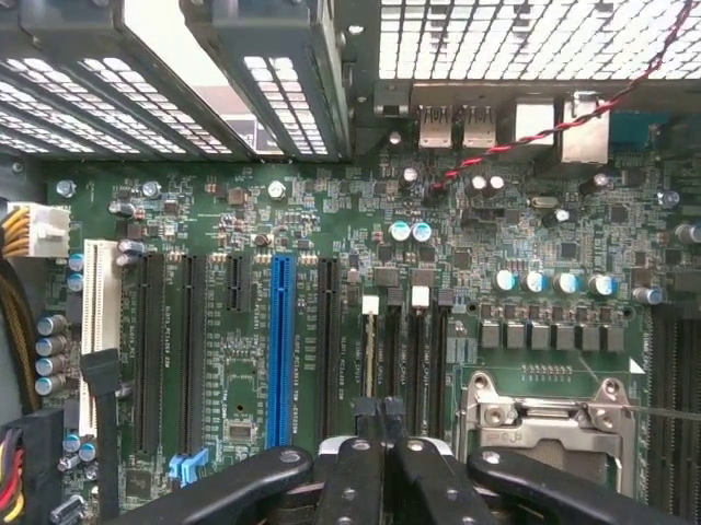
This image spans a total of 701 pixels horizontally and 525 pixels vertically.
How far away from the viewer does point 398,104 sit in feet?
0.545

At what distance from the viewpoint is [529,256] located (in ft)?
0.617

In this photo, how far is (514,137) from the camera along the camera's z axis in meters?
0.164

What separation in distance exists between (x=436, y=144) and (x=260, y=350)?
0.118 meters

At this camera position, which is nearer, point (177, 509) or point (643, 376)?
point (177, 509)

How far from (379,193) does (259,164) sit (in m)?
0.056

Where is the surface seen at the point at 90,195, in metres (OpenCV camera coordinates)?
(-0.121, -0.034, 0.201)

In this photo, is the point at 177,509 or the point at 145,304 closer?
the point at 177,509

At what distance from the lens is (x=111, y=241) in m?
0.199

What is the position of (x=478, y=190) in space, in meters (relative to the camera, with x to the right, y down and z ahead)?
(0.054, -0.032, 0.181)

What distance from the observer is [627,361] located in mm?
185

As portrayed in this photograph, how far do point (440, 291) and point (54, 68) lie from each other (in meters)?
0.141

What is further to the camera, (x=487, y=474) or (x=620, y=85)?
(x=620, y=85)

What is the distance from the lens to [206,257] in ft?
0.645

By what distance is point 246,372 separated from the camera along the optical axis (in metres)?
0.196

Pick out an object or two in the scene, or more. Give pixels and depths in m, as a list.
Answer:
- processor socket (547, 421): 0.182 m
- green motherboard (251, 219): 0.196 m
- pale edge-on strip (369, 343): 0.168 m

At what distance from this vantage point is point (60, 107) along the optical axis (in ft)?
0.442

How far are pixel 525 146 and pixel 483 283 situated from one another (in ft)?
0.196
